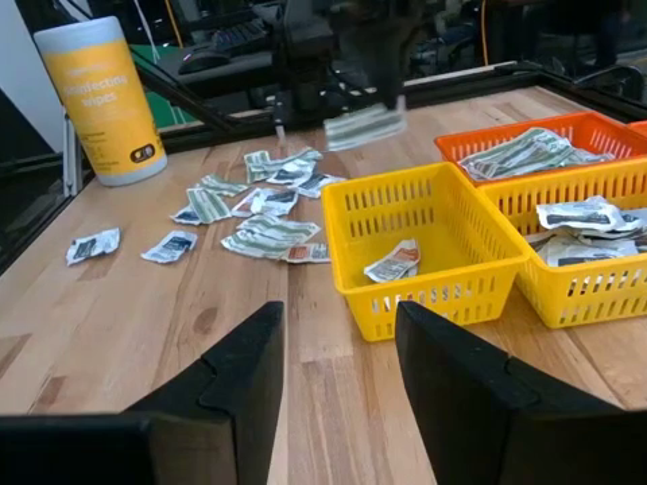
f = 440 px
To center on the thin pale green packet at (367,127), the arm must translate right.
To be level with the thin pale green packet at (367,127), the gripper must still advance 0.354 m.
